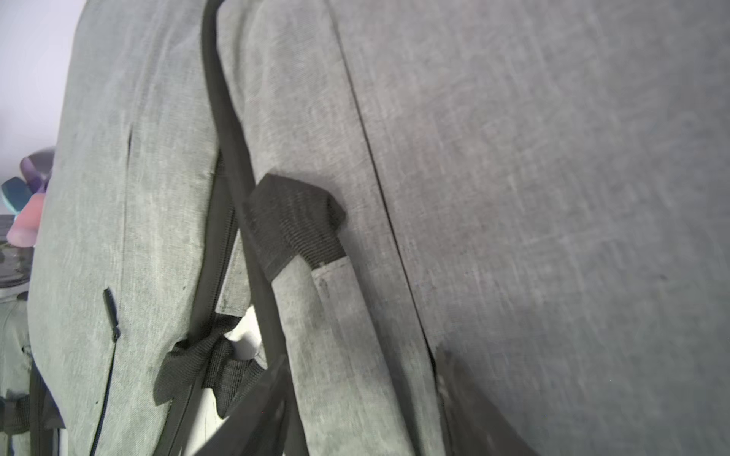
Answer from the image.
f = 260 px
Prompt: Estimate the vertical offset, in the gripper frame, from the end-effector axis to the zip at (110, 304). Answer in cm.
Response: Go 4.7cm down.

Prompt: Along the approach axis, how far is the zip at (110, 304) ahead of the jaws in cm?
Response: Approx. 8.2cm.

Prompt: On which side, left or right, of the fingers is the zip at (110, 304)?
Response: Left, I think.

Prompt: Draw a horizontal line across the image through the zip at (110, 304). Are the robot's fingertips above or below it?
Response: The robot's fingertips appear below the zip at (110, 304) in the image.

